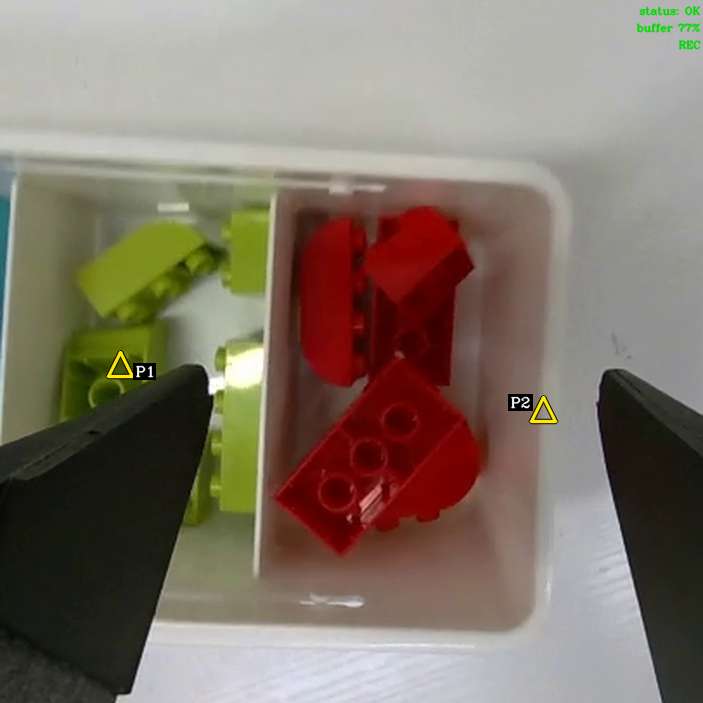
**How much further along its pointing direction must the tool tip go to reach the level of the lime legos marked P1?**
63 mm more.

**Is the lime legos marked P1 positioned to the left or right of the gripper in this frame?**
For the lime legos marked P1, it's left.

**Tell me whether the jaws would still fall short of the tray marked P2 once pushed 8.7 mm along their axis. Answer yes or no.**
Yes.

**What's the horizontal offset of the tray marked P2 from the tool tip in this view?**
39 mm right to line up with the tray marked P2.

